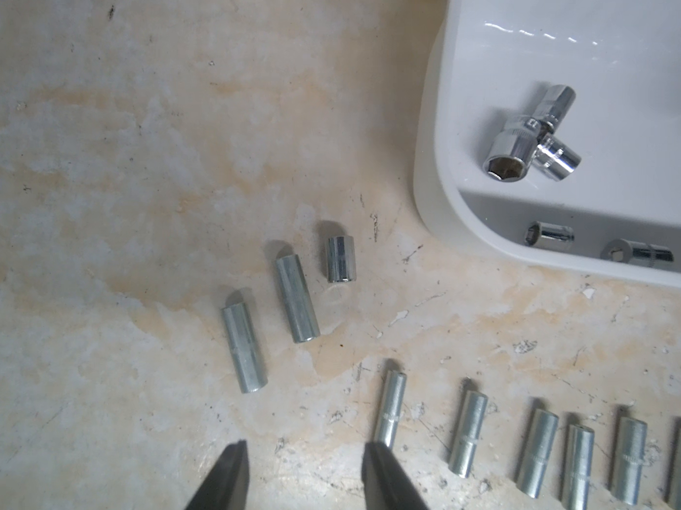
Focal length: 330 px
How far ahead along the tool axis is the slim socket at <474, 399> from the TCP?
8.1 centimeters forward.

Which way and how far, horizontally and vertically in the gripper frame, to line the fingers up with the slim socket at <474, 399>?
To line the gripper up with the slim socket at <474, 399> in its own frame, it should move 9.6 centimeters to the right and 6.4 centimeters down.

